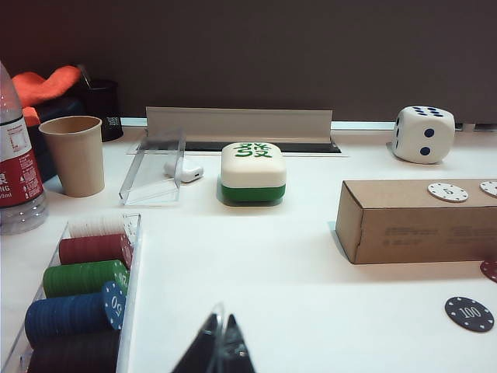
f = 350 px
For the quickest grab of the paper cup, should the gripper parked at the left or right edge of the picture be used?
left
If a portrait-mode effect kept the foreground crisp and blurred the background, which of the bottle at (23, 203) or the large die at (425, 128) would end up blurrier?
the large die
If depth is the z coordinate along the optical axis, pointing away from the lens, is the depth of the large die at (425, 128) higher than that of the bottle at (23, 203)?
yes
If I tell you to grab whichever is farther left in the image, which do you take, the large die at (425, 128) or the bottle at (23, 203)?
the bottle
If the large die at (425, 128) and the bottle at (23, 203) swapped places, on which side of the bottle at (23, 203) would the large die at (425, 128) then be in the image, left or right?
left
